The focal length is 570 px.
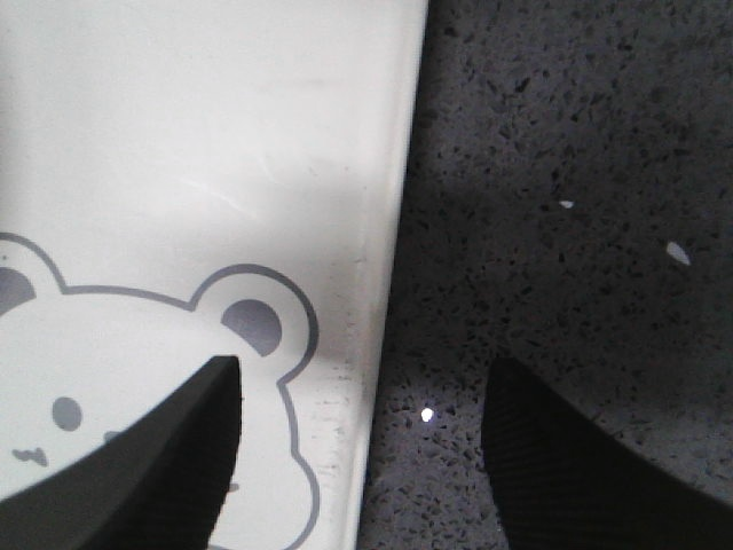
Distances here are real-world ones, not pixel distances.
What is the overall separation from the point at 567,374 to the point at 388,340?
0.046 m

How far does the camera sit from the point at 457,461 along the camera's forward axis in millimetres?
154

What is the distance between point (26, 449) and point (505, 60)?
154 mm

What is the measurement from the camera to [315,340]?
0.465 feet

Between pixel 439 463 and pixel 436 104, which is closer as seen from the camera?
pixel 436 104

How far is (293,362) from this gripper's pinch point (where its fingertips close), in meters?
0.028

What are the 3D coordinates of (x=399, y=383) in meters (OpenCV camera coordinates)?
(0.008, 0.033, 0.147)

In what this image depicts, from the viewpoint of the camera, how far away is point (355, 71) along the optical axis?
4.90 inches

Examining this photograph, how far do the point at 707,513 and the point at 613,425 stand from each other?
0.079m

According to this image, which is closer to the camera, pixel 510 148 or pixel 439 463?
pixel 510 148

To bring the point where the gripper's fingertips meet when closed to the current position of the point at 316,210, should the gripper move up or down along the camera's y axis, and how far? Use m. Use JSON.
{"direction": "up", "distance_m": 0.040}

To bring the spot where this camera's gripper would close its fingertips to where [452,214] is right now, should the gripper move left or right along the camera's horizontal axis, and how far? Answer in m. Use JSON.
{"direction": "right", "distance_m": 0.021}

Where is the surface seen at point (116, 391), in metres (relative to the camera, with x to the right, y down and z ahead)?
(-0.063, 0.035, 0.145)

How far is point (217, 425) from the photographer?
9.9 cm

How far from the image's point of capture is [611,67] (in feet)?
0.417

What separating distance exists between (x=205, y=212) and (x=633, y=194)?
100 millimetres

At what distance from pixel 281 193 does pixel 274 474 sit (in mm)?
71

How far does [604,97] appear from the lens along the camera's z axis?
0.129 meters

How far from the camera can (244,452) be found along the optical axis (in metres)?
0.144

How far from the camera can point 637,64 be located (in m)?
0.127

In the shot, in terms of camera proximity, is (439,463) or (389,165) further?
(439,463)

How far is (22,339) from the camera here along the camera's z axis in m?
0.145

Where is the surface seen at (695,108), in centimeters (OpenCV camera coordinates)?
(7.3, -3.2, 12.8)

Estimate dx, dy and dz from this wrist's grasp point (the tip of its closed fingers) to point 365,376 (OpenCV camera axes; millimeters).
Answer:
(0, 1, 25)

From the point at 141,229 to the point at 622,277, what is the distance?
11.7cm
